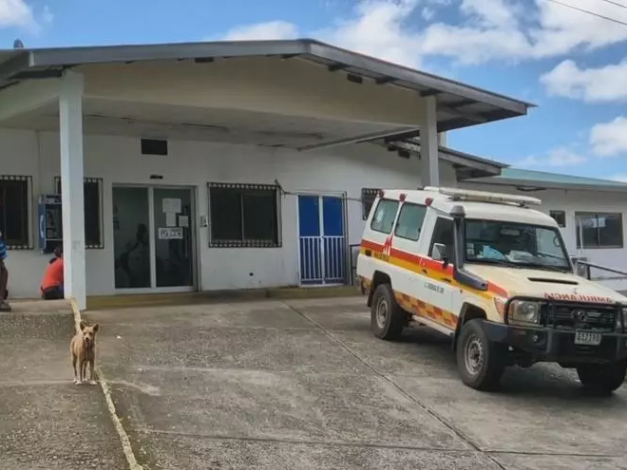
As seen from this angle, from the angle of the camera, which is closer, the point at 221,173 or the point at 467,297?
the point at 467,297

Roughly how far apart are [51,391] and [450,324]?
14.6 ft

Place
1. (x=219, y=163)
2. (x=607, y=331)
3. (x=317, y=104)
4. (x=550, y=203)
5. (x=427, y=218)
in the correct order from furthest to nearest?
(x=550, y=203)
(x=219, y=163)
(x=317, y=104)
(x=427, y=218)
(x=607, y=331)

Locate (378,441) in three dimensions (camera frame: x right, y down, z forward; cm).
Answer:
(55, 174, 633)

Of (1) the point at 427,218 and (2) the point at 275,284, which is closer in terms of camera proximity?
(1) the point at 427,218

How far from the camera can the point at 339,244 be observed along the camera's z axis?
17.0 m

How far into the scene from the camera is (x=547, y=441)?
268 inches

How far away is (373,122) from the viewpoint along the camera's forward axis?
13873 mm

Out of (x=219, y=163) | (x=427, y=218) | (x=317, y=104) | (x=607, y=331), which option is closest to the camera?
(x=607, y=331)

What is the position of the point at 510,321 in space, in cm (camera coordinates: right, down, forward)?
(202, 89, 770)

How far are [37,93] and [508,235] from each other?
7143mm

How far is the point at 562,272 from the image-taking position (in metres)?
9.02

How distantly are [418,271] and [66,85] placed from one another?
560 centimetres

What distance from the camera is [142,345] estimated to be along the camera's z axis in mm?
9013

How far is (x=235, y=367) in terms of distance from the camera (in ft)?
27.1

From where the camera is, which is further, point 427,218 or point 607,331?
point 427,218

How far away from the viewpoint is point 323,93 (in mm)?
13173

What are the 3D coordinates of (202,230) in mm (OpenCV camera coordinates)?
(-2230, -96, 15122)

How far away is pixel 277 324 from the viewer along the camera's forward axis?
11.1 m

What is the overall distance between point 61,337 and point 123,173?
5.77 metres

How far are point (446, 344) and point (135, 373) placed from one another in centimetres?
456

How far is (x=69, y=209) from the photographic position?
34.8 ft

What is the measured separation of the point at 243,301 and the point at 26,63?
19.5 feet
